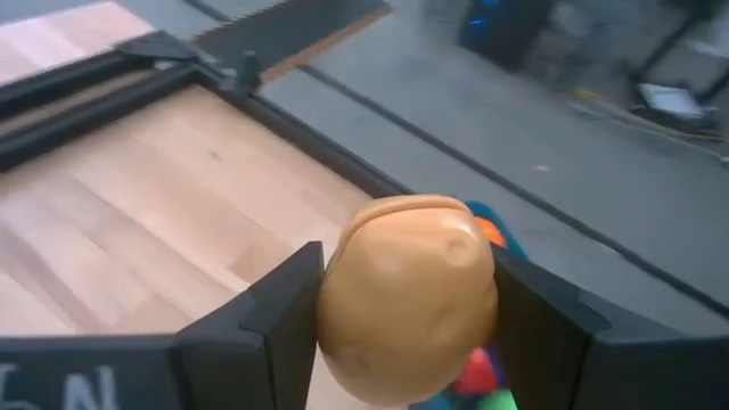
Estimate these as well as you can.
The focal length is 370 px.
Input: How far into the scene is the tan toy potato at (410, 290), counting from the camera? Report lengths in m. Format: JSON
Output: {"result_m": 0.080}
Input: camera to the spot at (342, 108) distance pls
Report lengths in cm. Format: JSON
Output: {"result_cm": 186.1}
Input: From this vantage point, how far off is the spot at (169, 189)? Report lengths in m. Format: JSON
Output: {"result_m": 0.324}
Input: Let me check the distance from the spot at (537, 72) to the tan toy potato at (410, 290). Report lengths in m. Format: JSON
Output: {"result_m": 3.096}
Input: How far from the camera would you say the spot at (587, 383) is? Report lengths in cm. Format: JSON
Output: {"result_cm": 6.0}
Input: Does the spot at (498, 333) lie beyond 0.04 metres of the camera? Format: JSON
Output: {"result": true}
